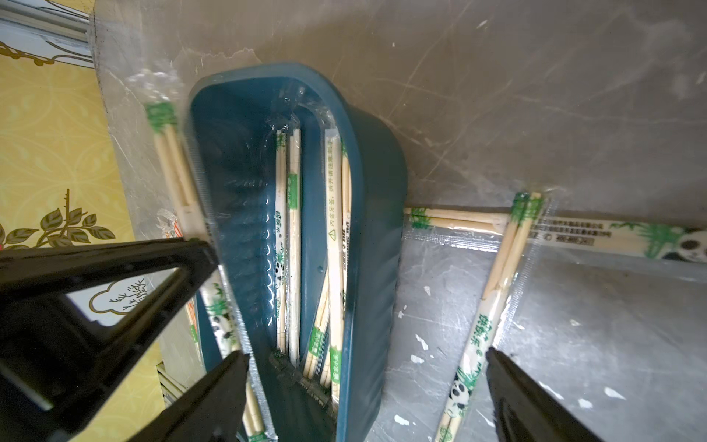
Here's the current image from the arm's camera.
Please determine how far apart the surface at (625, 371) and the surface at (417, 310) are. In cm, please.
9.5 cm
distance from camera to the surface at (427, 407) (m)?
0.168 m
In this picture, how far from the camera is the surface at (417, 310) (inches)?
6.4 in
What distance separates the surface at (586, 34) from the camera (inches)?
3.9 in
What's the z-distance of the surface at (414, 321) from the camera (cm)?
16.4 cm
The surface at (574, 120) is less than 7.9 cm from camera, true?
no
